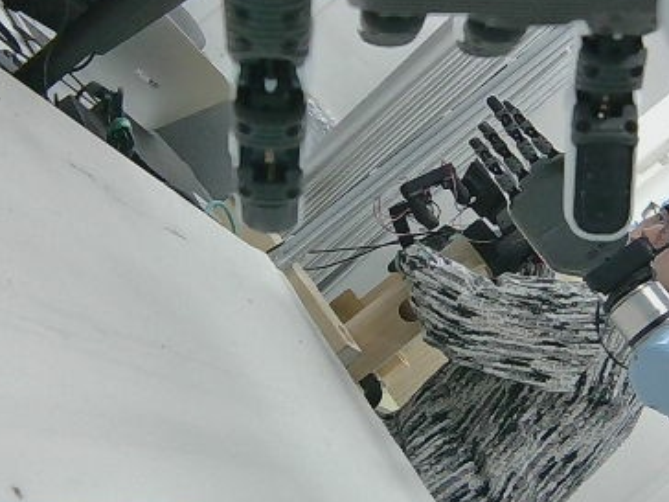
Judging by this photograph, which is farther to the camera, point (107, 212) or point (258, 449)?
point (107, 212)

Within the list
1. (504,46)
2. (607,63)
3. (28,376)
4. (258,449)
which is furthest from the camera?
(258,449)

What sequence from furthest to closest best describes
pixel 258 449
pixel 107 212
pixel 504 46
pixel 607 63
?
pixel 107 212 → pixel 258 449 → pixel 504 46 → pixel 607 63

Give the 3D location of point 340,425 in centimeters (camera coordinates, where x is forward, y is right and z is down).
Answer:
(113.1, 1.0, 22.9)

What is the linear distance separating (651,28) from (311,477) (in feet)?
2.474

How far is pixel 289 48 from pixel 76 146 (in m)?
0.828

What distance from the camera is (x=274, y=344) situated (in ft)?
3.648

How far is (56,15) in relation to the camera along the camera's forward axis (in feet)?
3.600

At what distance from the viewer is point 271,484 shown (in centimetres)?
75.7

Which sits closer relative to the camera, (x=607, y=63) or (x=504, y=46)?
(x=607, y=63)

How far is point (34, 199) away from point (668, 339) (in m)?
0.588

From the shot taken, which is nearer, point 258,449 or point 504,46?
point 504,46

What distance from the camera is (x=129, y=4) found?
1.056 m

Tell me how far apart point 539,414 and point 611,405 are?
132 mm

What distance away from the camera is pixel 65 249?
0.718m

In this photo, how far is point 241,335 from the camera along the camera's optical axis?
1006 mm

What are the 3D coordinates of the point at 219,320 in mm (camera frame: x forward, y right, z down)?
(965, -126, 77)

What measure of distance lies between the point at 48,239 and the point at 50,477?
0.894 ft

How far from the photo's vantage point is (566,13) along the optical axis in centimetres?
9.6

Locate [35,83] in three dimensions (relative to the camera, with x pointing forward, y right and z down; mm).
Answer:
(1054, -358, -202)

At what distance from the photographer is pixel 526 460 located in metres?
1.538

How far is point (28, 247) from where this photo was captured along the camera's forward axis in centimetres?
65.9

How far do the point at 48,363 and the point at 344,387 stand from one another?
31.09 inches
